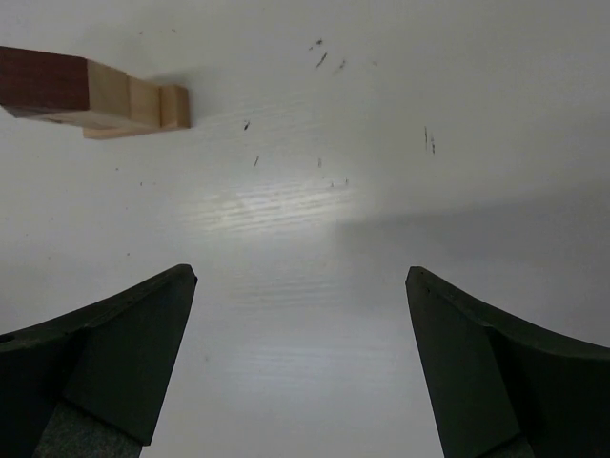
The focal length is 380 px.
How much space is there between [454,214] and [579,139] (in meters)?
0.08

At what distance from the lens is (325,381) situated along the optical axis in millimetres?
269

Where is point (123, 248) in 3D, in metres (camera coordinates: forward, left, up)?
(0.310, 0.158, -0.018)

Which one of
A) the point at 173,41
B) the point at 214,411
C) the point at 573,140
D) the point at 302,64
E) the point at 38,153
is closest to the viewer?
the point at 573,140

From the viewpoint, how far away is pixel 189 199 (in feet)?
0.94

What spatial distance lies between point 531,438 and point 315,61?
234 millimetres

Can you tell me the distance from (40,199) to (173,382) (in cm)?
20.2

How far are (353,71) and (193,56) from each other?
121 mm

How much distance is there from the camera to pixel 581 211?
21.0 centimetres

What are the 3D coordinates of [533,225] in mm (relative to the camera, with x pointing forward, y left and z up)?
(219, -130, 0)

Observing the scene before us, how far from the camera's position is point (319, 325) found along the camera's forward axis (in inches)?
10.46

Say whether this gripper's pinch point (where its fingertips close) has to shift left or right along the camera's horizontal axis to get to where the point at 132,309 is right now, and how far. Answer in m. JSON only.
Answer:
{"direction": "left", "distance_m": 0.043}

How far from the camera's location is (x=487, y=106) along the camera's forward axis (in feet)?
0.72

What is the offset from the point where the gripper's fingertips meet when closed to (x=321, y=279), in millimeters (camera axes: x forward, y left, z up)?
(112, -12, -18)

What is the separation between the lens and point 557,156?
0.693 feet

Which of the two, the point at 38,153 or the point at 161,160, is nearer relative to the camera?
the point at 161,160

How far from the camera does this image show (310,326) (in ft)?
0.88

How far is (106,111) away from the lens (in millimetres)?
224

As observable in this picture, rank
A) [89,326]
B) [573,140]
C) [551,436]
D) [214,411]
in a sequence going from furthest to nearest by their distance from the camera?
[214,411] → [573,140] → [89,326] → [551,436]

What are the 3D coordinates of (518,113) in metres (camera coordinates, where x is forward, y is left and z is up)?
(0.215, -0.119, 0.066)

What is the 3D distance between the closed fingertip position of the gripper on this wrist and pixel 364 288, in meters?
0.11

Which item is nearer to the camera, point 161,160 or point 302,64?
point 302,64

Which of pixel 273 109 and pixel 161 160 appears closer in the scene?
pixel 273 109

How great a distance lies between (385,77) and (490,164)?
84 millimetres

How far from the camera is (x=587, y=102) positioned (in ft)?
0.67

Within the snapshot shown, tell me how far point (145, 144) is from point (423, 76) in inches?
8.33

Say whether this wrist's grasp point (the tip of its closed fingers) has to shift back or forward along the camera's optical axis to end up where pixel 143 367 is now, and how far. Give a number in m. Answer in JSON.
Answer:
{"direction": "back", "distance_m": 0.042}
